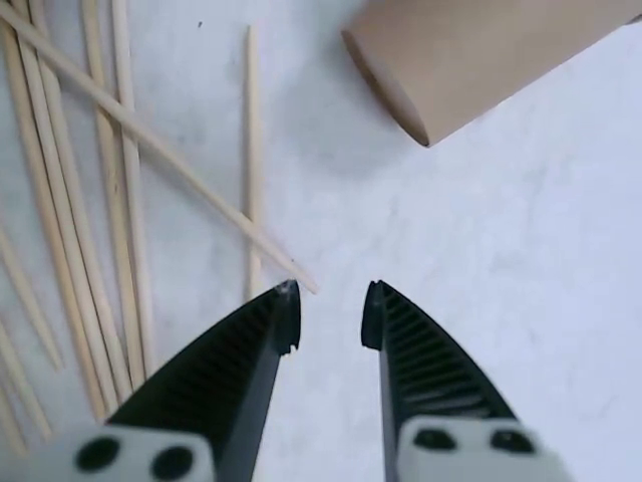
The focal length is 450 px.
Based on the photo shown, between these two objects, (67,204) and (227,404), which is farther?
(67,204)

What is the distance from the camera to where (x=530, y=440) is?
0.251 ft

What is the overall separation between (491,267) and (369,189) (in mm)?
65

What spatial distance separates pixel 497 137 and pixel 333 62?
0.078 metres

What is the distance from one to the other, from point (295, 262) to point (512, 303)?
0.099 meters

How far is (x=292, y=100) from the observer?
194 mm

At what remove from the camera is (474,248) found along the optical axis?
0.662 feet

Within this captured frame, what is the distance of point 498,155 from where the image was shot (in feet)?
0.654

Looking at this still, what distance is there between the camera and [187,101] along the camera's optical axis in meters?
0.191

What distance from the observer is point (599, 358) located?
20.8cm

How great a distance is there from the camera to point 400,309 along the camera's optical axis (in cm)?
12.1

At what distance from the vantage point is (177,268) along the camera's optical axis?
195 millimetres

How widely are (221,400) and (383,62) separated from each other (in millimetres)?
110

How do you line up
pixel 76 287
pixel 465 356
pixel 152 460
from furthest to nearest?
pixel 76 287, pixel 465 356, pixel 152 460

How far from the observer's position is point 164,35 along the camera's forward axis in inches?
7.44

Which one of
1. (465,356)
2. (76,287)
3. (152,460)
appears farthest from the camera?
(76,287)

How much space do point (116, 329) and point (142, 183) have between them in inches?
2.49

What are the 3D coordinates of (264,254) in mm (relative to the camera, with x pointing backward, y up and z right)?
(-197, -9, -22)

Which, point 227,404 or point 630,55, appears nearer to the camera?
point 227,404

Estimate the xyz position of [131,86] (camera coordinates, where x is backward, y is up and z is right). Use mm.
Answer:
(-190, 61, -76)

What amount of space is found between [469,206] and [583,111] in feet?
0.211

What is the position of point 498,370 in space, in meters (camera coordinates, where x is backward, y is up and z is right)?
(-0.207, -0.061, 0.082)

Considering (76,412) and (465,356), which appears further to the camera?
(76,412)
